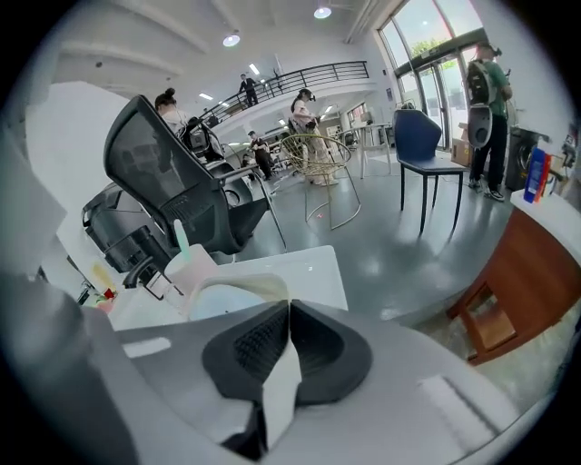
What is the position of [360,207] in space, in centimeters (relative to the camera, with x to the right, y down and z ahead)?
(67.9, -23.2, 122.4)

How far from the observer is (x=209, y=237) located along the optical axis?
476mm

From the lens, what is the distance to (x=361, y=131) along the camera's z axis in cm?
152.0

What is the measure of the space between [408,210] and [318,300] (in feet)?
4.27

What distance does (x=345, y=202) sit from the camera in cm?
140.3

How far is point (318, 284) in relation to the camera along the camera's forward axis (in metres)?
0.20

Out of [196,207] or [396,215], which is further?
[396,215]

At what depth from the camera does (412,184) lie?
1293 mm

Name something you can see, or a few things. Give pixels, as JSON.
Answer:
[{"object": "white dish", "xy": [231, 293]}]

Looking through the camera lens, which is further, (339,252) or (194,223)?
(339,252)

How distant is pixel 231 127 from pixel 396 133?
572.6 centimetres

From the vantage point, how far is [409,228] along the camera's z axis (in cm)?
80.9

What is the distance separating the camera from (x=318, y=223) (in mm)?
1223

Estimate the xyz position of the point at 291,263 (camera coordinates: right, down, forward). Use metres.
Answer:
(0.002, 0.060, 0.248)

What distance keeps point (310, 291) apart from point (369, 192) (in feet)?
5.32

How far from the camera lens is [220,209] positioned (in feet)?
1.46

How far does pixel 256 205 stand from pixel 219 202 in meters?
0.32

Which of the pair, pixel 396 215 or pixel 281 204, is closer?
pixel 396 215
